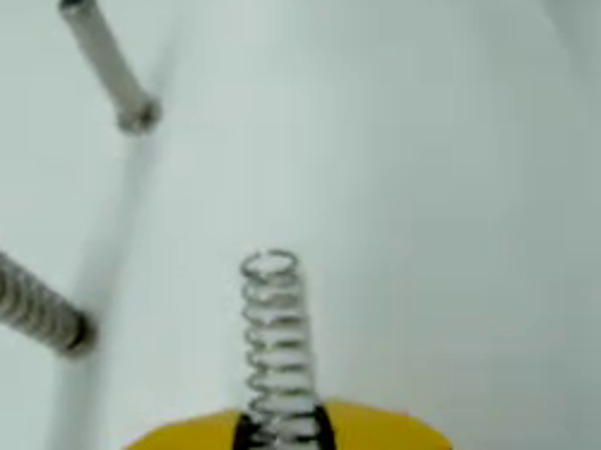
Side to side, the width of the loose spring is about 1.7cm.
